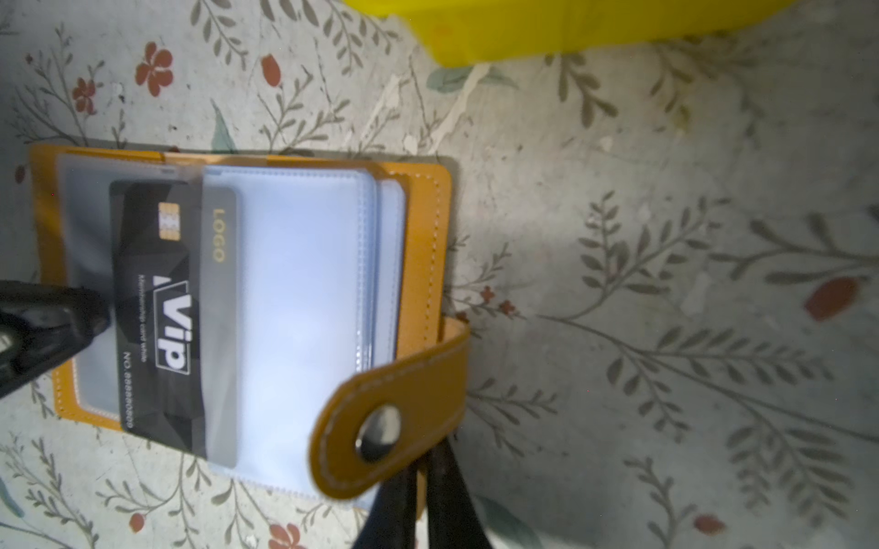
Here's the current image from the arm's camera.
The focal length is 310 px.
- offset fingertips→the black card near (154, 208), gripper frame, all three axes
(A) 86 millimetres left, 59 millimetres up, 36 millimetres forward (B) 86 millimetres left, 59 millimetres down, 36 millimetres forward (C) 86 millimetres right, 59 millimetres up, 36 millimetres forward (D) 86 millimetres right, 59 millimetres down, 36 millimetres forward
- (A) 86 millimetres left, 59 millimetres up, 36 millimetres forward
